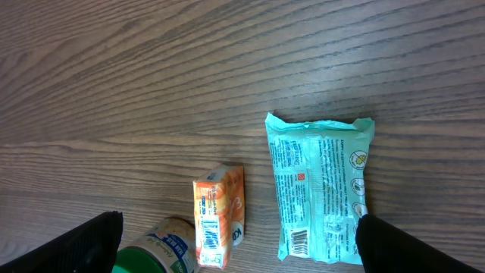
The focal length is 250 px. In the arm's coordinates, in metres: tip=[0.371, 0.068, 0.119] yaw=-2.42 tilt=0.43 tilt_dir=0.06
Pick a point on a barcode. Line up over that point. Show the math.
Barcode: at (298, 236)
Spot straight below the gripper: (285, 160)
Gap right in the picture ~ 0.013 m
Gap up in the picture ~ -0.062 m
Picture right, in the arm's axes = (cos(yaw), sin(yaw)) = (cos(-2.42), sin(-2.42)) = (-0.751, -0.661)
Picture up, in the arm's axes = (-sin(yaw), cos(yaw)) = (0.661, -0.751)
Move = gap right * picture right + gap up * picture up = 0.013 * (-0.751, -0.661) + (-0.062) * (0.661, -0.751) = (-0.051, 0.038) m
Target = tip + move = (0.371, 0.068) + (-0.051, 0.038) = (0.320, 0.106) m
Distance to move = sqrt((-0.051)**2 + 0.038**2) = 0.064 m
Already lined up (within 0.02 m)? 0.064 >= 0.02, so no
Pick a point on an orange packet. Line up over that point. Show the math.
Orange packet: at (220, 185)
Spot straight below the gripper: (285, 160)
Gap right in the picture ~ -0.045 m
Gap up in the picture ~ -0.019 m
Picture right, in the arm's axes = (cos(yaw), sin(yaw)) = (cos(-2.42), sin(-2.42)) = (-0.751, -0.661)
Picture up, in the arm's axes = (-sin(yaw), cos(yaw)) = (0.661, -0.751)
Move = gap right * picture right + gap up * picture up = -0.045 * (-0.751, -0.661) + (-0.019) * (0.661, -0.751) = (0.021, 0.044) m
Target = tip + move = (0.371, 0.068) + (0.021, 0.044) = (0.392, 0.112) m
Distance to move = sqrt(0.021**2 + 0.044**2) = 0.049 m
Already lined up (within 0.02 m)? 0.049 >= 0.02, so no
